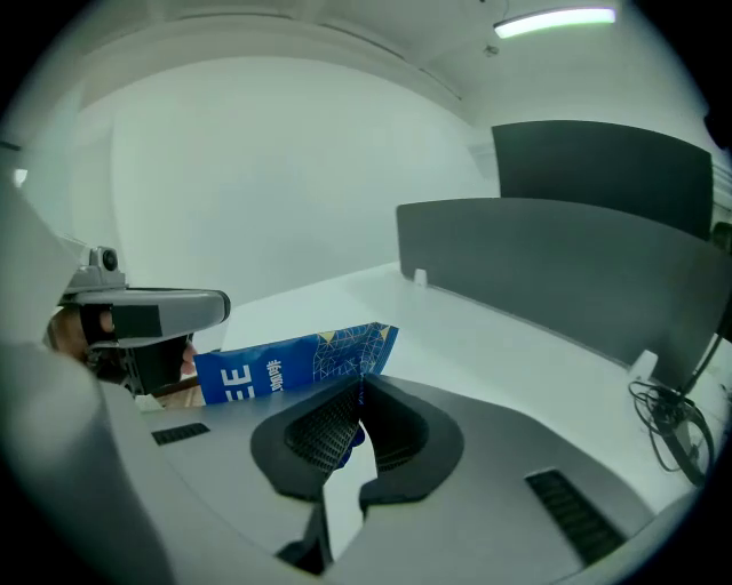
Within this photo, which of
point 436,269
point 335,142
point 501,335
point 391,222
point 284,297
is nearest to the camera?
point 501,335

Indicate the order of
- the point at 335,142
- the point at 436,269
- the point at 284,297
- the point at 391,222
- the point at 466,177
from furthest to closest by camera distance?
the point at 466,177 → the point at 391,222 → the point at 335,142 → the point at 284,297 → the point at 436,269

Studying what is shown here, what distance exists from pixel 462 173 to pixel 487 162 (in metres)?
0.858

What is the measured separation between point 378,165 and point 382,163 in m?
0.058

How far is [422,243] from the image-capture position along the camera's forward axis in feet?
1.621

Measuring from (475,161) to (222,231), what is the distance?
3508 mm

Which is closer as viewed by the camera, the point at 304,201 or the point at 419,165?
the point at 304,201

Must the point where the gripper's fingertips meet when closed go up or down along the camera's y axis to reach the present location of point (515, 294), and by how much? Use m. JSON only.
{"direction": "up", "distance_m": 0.041}

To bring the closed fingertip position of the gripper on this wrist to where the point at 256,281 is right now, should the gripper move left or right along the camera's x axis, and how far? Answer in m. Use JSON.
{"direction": "left", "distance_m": 0.756}

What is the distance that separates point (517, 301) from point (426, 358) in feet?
0.808

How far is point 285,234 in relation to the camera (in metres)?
1.161

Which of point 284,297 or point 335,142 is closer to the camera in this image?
point 284,297

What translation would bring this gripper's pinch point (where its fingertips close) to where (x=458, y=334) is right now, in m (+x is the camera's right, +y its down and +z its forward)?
(0.198, 0.039, 0.209)

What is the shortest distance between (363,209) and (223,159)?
1135mm

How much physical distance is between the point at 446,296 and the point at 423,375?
0.287 meters

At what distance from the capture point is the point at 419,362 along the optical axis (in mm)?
267

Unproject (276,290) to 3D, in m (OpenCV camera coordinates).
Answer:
(-0.650, 0.017, 1.220)

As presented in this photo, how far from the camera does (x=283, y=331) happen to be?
0.393 metres

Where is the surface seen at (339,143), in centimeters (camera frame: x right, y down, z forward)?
(-19.4, -119.5, 116.8)

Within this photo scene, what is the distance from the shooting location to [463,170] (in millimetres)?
2054

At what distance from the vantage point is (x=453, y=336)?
0.312 metres

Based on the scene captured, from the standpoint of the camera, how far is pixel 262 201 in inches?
40.29

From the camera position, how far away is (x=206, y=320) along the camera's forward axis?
0.305ft

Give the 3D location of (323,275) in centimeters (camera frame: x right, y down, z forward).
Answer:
(-32.3, -10.3, 138.5)

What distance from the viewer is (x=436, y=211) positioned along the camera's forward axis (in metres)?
0.414

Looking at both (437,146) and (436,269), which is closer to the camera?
(436,269)

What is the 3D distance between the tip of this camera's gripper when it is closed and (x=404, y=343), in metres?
0.234
